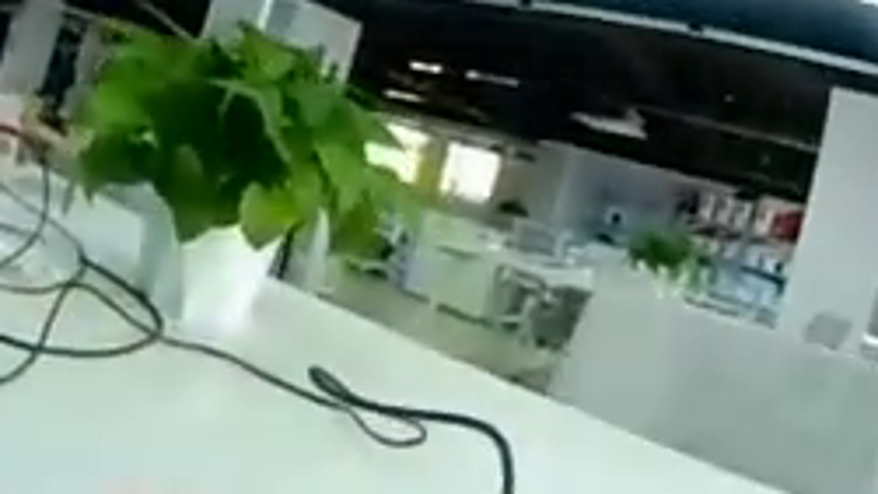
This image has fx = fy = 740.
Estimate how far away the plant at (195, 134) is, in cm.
73.0
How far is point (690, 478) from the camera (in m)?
0.65
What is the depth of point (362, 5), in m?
5.19
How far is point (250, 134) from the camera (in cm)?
67.9
